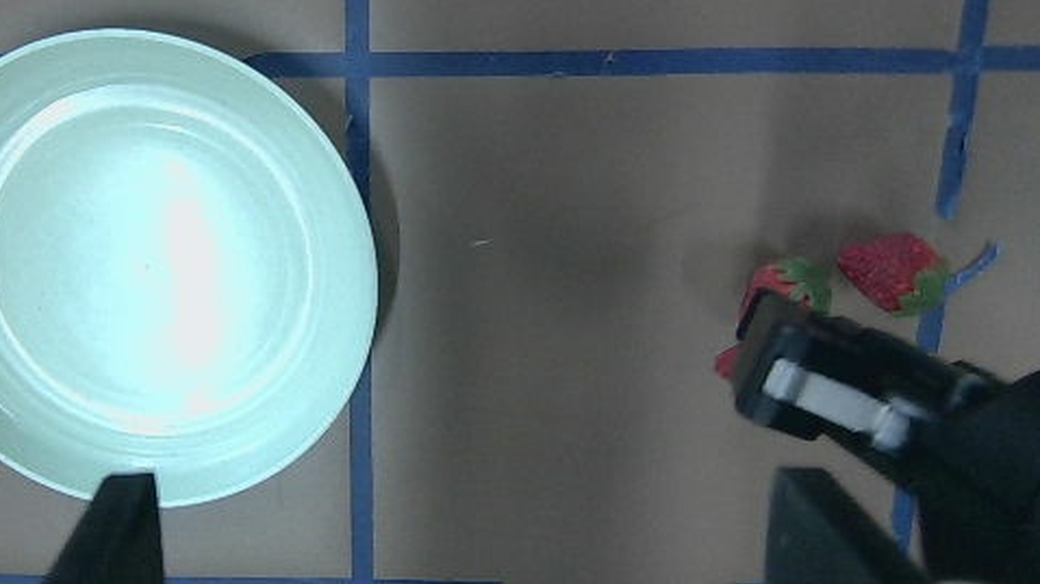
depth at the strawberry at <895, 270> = 38.8 centimetres
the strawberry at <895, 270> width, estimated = 3.3 centimetres
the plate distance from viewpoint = 42.1 centimetres
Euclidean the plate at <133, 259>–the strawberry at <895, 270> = 30.1 centimetres
